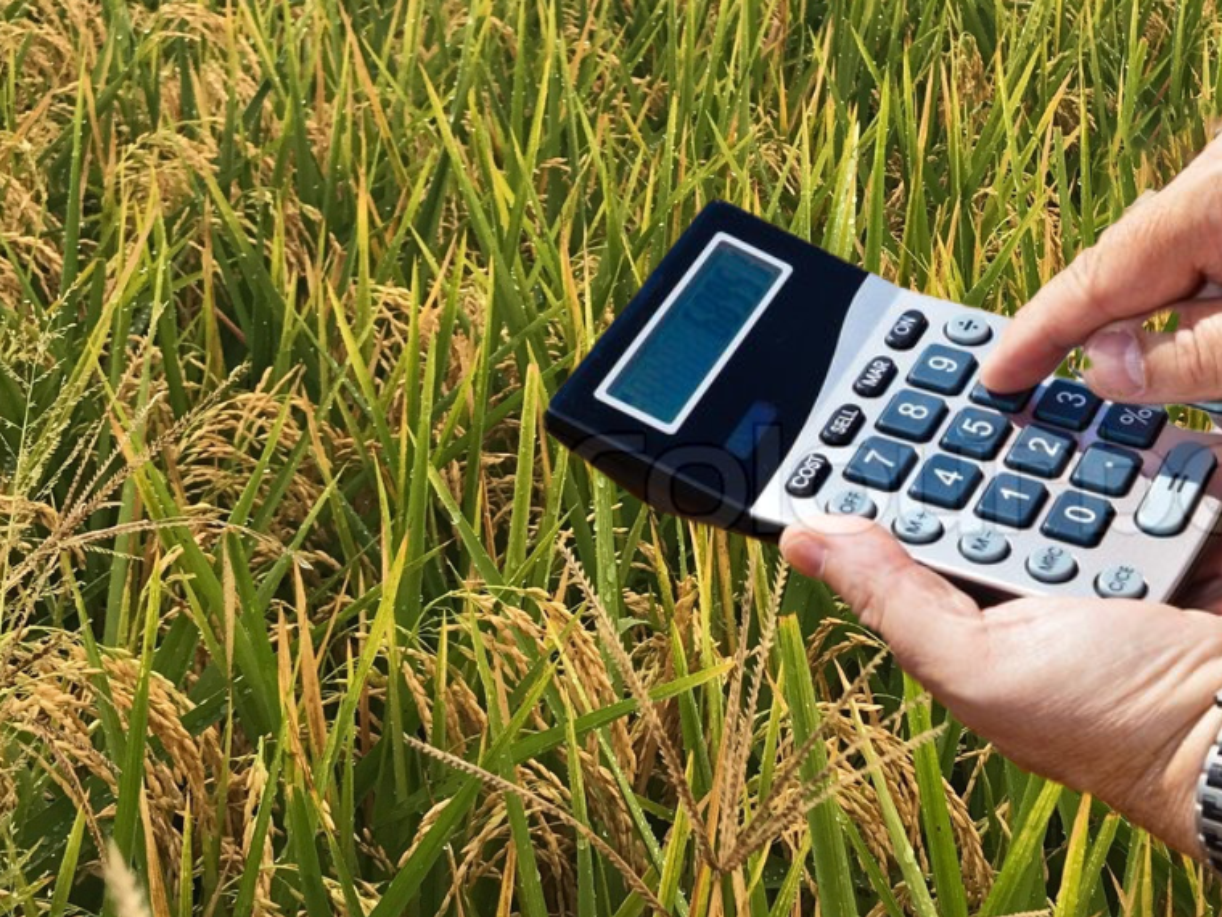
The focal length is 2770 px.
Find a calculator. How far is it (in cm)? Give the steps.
Location: (888, 425)
Edge pixels: (598, 338), (1221, 517)
Apparent size = sqrt((1221 - 598)**2 + (517 - 338)**2) = 648 px
Real size ~ 17.0 cm
Depth = focal length * real size / apparent size = 2770 * 17.0 / 648 = 72.7 cm
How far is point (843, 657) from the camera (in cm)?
79.6
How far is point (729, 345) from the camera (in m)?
0.755
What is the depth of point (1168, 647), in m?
0.643
